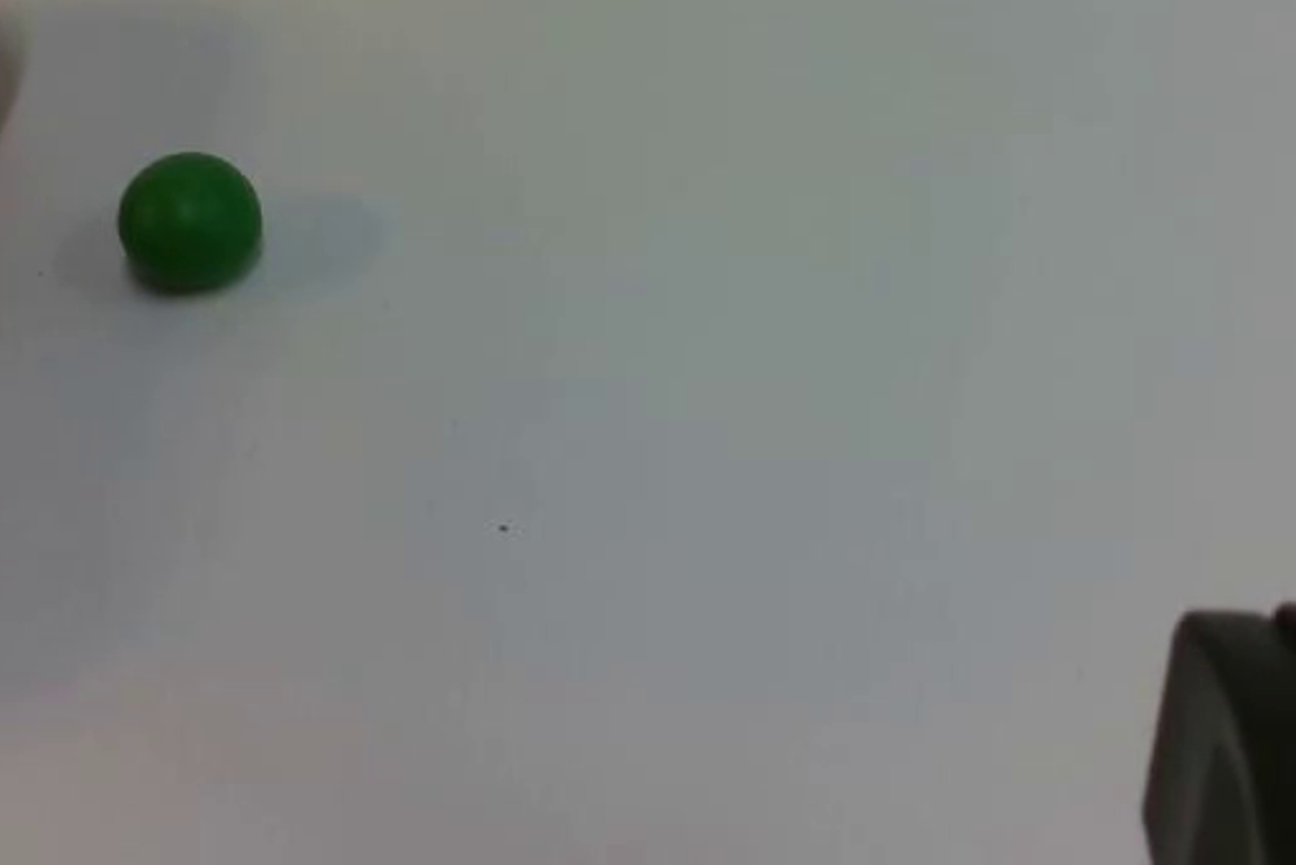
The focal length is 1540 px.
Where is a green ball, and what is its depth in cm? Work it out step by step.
Position in the image: (188, 211)
Edge pixels: (188, 153), (188, 290)
Span in pixels = 290 − 153 = 137 px
Physical span ≈ 4.5 cm
Distance from the camera = focal length × physical span ÷ span in pixels = 1540 × 4.5 ÷ 137 = 50.6 cm
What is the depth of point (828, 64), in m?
0.58
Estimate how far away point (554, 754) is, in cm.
40.7
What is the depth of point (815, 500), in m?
0.46
